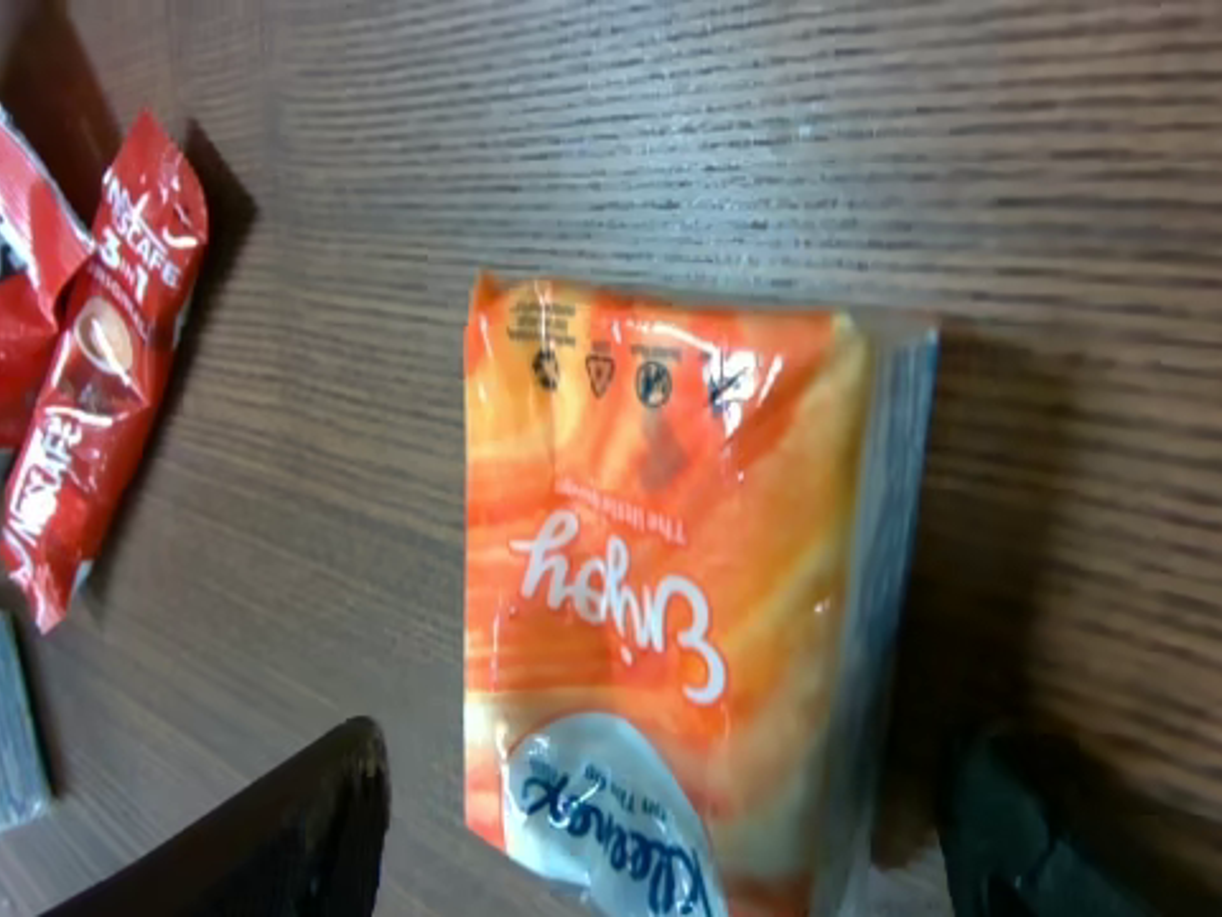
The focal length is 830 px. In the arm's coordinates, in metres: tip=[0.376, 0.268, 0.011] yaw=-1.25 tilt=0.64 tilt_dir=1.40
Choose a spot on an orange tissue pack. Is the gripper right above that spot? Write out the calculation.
Orange tissue pack: at (660, 599)
Going straight down, the gripper lands at: (662, 759)
Gap right in the image ≈ 0.009 m
Gap up in the image ≈ 0.024 m
Image right, in the arm's axes = (cos(yaw), sin(yaw)) = (cos(-1.25), sin(-1.25)) = (0.315, -0.949)
Image up, in the arm's axes = (-sin(yaw), cos(yaw)) = (0.949, 0.315)
Move = gap right × image right + gap up × image up = 0.009 × (0.315, -0.949) + 0.024 × (0.949, 0.315) = (0.026, -0.001) m
New position = tip + move = (0.376, 0.268) + (0.026, -0.001) = (0.402, 0.267) m
Distance to move = √(0.026² + (-0.001)²) = 0.026 m
Lined up (within 0.02 m)? 0.026 ≥ 0.02, so no
